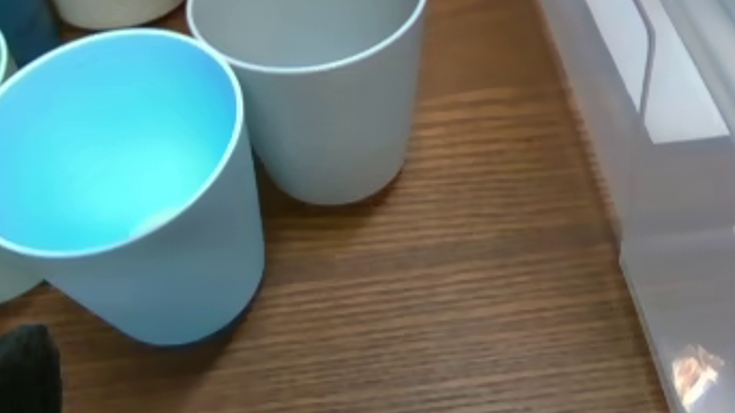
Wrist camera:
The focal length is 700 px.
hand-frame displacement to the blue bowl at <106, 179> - Left 9.9 centimeters, down 4.9 centimeters, forward 12.7 centimeters
